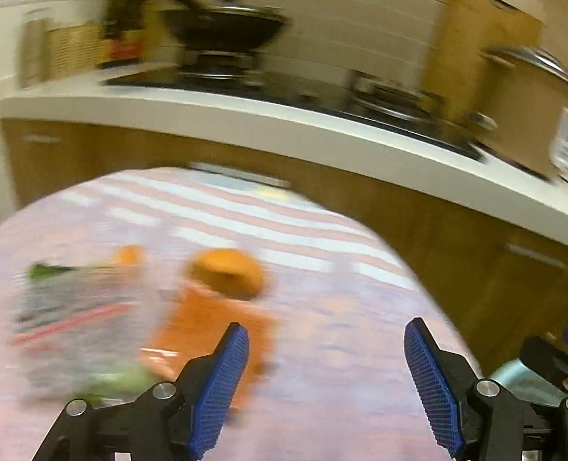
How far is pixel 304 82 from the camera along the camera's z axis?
2.478 ft

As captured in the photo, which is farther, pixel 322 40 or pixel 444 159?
pixel 322 40

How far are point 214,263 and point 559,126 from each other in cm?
63.5

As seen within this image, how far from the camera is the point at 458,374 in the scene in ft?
0.239

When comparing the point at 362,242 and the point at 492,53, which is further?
the point at 492,53

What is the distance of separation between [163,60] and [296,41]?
0.460 metres

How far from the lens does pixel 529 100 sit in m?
0.433

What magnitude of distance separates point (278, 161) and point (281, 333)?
0.860 ft

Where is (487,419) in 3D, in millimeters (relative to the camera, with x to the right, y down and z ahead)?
(46, 44, 54)

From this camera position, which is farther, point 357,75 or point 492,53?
point 357,75

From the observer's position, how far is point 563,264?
399mm

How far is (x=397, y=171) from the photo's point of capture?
40.2cm

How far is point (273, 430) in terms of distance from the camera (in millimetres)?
189

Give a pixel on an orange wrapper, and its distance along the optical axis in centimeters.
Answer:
[203, 335], 21.1 centimeters

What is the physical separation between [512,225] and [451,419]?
46.4cm

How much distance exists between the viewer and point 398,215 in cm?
45.0

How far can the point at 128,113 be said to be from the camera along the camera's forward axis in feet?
1.466

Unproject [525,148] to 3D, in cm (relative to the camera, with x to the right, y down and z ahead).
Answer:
(45.9, -17.0, 47.5)
